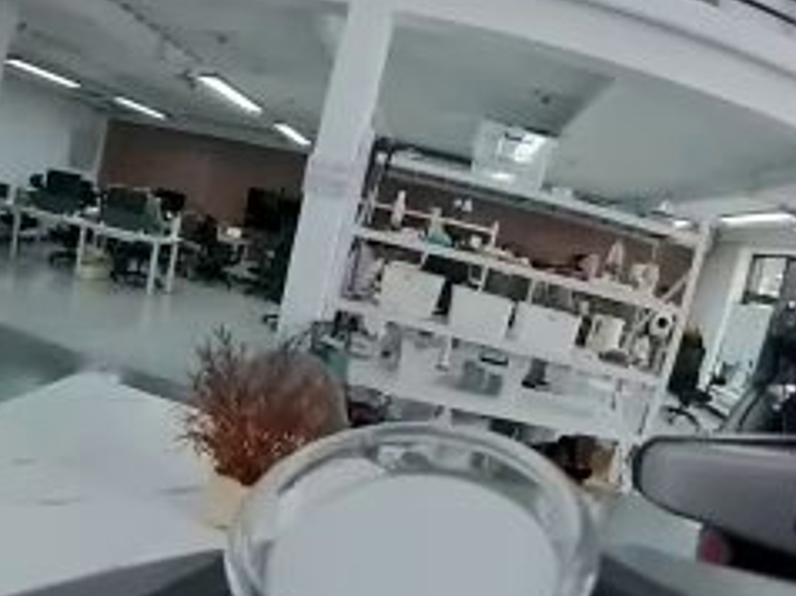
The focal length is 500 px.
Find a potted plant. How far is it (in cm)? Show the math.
Location: (262, 403)
Edges: (194, 451), (308, 354)
Span in the image = √((308 − 194)² + (451 − 354)²) = 150 px
Real span ≈ 19.4 cm
Depth = focal length × real span / span in the image = 500 × 19.4 / 150 = 64.7 cm
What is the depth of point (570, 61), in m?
2.550
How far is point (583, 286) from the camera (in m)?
2.617
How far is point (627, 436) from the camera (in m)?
2.751
